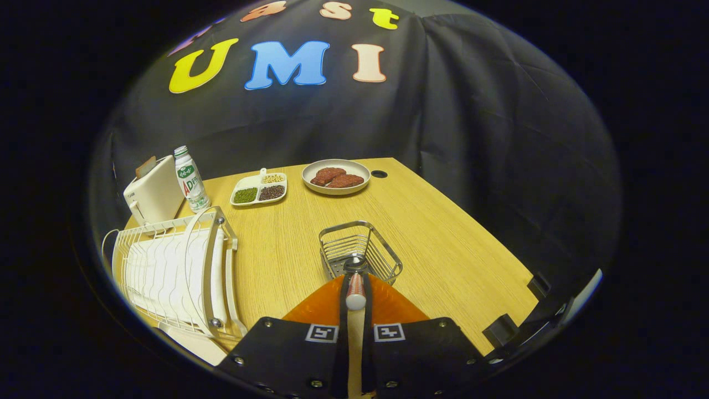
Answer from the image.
Operator: How far does the camera sit from the spot at pixel x=223, y=284? Use a full sentence.
Robot: The picture puts the spot at pixel x=223, y=284 at a depth of 19.5 cm.
Operator: How far off is the spot at pixel x=424, y=191 from whoever took this picture? Use a full sentence.
Robot: In camera coordinates, the spot at pixel x=424, y=191 has a depth of 51.9 cm.
Operator: Which is farther from the spot the photo was taken from, the spot at pixel x=480, y=136 or the spot at pixel x=403, y=255? Use a full sentence.
Robot: Comparing the spot at pixel x=480, y=136 with the spot at pixel x=403, y=255, the object at greater depth is the spot at pixel x=480, y=136.
Operator: Which is farther away in this picture, the spot at pixel x=505, y=189 or the spot at pixel x=443, y=201? Use a full sentence.
Robot: When the spot at pixel x=505, y=189 and the spot at pixel x=443, y=201 are compared by camera distance, the farther is the spot at pixel x=505, y=189.
Operator: what is distance of the spot at pixel x=489, y=111 to the camera
Use a full sentence.
Robot: The camera is separated from the spot at pixel x=489, y=111 by 56.1 cm.
